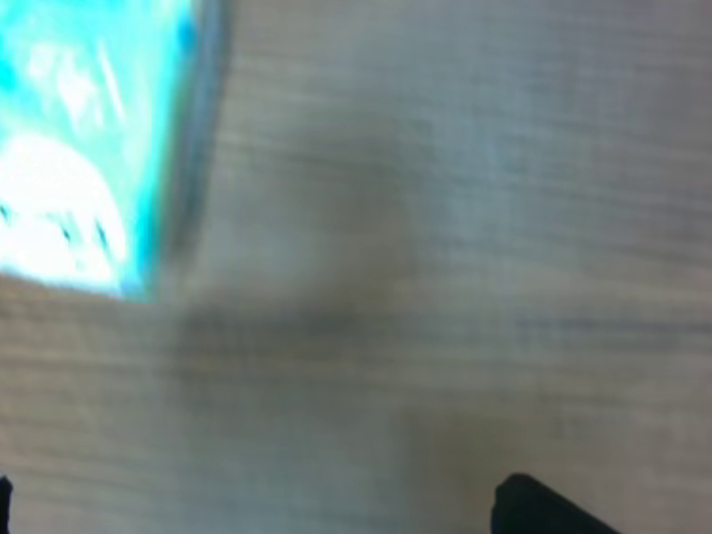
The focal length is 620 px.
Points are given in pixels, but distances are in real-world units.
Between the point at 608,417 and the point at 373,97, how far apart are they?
9.6 cm

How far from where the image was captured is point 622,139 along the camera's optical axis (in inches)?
5.95

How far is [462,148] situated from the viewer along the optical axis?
151mm

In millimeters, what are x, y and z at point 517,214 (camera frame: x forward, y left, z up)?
(153, -38, 12)

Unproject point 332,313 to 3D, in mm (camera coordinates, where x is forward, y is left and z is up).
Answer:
(155, 6, -12)

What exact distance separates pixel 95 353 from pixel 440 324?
90 mm

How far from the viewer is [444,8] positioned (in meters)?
0.149

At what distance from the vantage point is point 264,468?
158 millimetres

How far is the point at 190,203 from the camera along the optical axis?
152 millimetres

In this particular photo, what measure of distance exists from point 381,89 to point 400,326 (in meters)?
0.058

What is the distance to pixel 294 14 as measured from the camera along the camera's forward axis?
5.86 inches

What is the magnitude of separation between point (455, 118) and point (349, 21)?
0.034 metres

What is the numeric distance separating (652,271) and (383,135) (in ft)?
0.230

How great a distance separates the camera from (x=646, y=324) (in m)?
0.155

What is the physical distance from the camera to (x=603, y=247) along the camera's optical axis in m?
0.153

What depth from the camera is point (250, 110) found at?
5.93 inches

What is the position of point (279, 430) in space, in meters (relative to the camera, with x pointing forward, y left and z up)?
(0.157, 0.020, -0.042)

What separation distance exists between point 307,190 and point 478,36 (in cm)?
5.3
